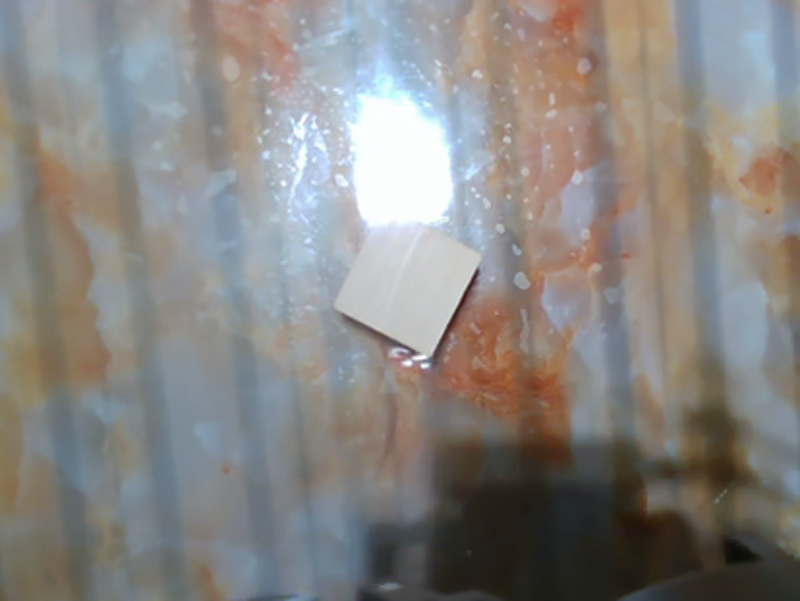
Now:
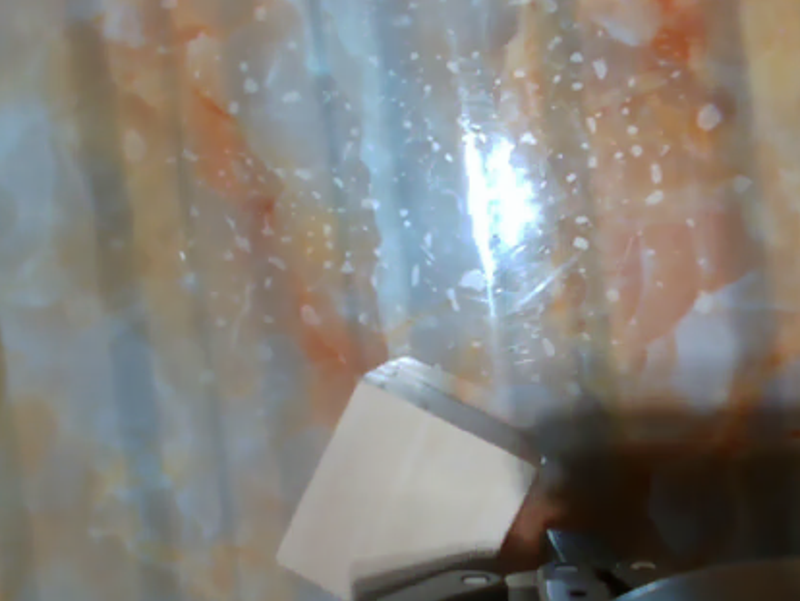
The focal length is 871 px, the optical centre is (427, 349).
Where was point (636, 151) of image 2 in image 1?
[541, 85]
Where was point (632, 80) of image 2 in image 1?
[540, 42]
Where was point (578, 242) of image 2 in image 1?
[505, 139]
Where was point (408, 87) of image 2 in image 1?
[405, 39]
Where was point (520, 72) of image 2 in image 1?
[474, 33]
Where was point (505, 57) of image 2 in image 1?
[465, 23]
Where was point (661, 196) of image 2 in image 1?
[555, 113]
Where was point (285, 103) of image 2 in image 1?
[327, 46]
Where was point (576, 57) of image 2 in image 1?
[507, 25]
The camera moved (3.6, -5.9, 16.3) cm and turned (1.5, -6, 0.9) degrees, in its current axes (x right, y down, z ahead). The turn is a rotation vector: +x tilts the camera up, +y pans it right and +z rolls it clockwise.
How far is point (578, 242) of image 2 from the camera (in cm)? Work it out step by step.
In image 1: (505, 139)
Lens distortion: small
With the camera's turn undone = (505, 139) rotated by (-1.5, 6, -0.9) degrees = (594, 158)
Shift in y = 158 − 242 = -84 px
Pixels from centre = 158 − 349 = -191 px
Depth = (focal length × move down − pixels from centre × move ahead) / shift = (871 × (-5.9) − (-191) × 16.3) / (-84) = (-5138.9 − (-3113.3)) / (-84) = -2025.6 / (-84) = 24.1 cm
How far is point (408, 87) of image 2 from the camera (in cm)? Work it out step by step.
In image 1: (405, 39)
Lens distortion: small
With the camera's turn undone = (405, 39) rotated by (-1.5, 6, -0.9) degrees = (491, 63)
Shift in x = 491 − 408 = 83 px
Pixels from centre = 491 − 427 = 64 px
Depth = (focal length × move right − pixels from centre × move ahead) / shift = (871 × 3.6 − 64 × 16.3) / 83 = (3135.6 − 1043.2) / 83 = 2092.4 / 83 = 25.2 cm
